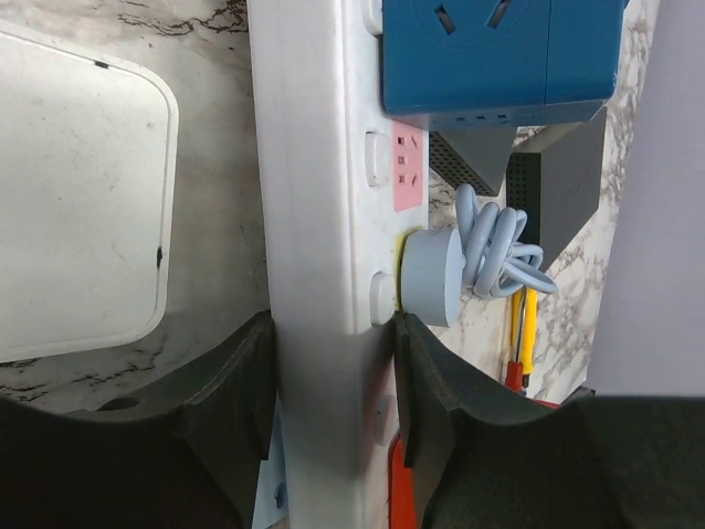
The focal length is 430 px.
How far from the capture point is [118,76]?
99 millimetres

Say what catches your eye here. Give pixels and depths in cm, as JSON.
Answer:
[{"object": "blue cube", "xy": [496, 55], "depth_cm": 10.9}, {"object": "small white flat box", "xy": [65, 198], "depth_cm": 9.6}, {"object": "socket", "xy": [321, 220], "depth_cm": 11.7}, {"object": "red-and-yellow screwdriver", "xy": [521, 331], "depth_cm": 36.4}]

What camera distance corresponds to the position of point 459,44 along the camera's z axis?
0.11 meters

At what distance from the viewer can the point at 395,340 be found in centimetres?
14.2

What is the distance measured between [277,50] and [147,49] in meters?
0.04

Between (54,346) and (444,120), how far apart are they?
0.400 ft

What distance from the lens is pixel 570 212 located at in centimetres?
36.3

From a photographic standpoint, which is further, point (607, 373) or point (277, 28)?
point (607, 373)

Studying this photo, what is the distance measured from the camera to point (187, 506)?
0.07 metres

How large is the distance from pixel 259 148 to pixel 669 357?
70.7 cm

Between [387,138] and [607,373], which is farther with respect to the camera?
[607,373]

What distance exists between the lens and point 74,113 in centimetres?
9.4

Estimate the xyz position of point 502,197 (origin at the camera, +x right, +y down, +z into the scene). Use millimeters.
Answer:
(109, -49, 314)

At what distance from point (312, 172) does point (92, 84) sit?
0.05 metres

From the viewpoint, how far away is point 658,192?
0.60m

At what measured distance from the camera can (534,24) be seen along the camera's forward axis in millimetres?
105

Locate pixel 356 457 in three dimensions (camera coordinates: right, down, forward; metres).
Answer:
(0.001, 0.058, 0.128)

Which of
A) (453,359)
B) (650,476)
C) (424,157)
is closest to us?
(650,476)
